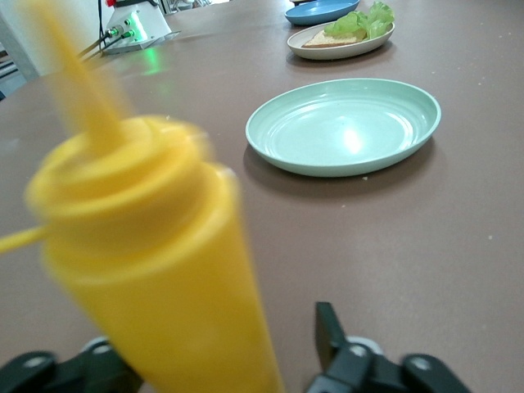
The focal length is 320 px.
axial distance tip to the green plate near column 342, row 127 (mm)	207
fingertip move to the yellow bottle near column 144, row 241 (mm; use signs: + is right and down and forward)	[-14, -62, -94]
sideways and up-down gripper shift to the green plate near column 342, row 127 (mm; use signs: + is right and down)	[102, -116]
